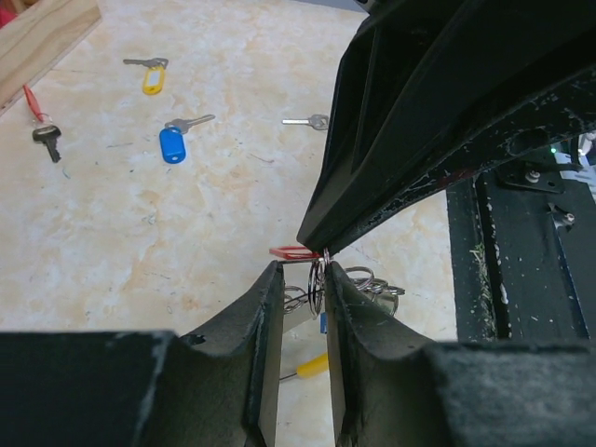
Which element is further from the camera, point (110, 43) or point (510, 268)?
point (110, 43)

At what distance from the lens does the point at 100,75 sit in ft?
1.38

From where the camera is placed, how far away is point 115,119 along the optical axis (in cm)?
38.0

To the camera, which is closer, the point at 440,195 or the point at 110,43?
the point at 440,195

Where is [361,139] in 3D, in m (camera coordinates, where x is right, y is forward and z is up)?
(0.019, 0.119, 0.028)

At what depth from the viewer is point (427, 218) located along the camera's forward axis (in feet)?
1.13

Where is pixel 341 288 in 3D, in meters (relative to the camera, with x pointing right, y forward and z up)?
(0.012, 0.114, -0.020)

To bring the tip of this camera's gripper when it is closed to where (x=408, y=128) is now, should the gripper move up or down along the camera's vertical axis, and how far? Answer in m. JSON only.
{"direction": "up", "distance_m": 0.045}

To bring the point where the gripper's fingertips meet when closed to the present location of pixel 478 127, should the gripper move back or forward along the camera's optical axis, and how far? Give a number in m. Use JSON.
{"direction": "back", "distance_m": 0.055}

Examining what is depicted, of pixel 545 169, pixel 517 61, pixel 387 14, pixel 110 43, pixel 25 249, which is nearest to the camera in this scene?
pixel 517 61

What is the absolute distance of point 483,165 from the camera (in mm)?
101

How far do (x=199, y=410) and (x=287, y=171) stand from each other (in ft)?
1.08

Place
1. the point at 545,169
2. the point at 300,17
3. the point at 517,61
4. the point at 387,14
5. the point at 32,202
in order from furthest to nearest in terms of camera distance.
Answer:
the point at 300,17
the point at 545,169
the point at 32,202
the point at 387,14
the point at 517,61

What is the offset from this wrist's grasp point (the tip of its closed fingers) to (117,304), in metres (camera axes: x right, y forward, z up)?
(-0.139, 0.120, -0.040)

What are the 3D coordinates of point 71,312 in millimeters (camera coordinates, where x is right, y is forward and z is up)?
(-169, 262, -64)

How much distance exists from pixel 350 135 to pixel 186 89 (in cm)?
34.3

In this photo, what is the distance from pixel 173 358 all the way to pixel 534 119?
0.10 metres

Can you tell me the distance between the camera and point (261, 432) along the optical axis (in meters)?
0.07

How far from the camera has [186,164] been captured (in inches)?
13.93

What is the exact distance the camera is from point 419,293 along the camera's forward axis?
0.30 meters

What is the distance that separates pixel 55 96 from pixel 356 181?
41.9 centimetres

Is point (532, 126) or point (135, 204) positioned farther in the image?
point (135, 204)

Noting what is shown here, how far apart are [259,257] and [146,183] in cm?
13.0

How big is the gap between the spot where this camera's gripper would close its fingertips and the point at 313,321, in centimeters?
13.8

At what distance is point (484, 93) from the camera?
86 mm

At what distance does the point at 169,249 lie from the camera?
0.30m

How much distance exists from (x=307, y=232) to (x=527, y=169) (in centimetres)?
34.2
